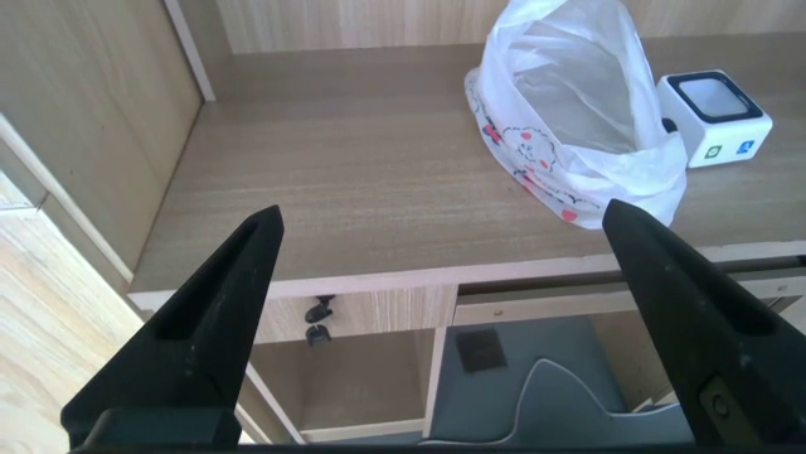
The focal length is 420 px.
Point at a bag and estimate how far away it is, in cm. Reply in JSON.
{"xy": [558, 87], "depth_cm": 60.6}
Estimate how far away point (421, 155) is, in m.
0.517
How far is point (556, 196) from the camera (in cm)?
44.3
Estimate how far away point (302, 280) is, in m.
0.395
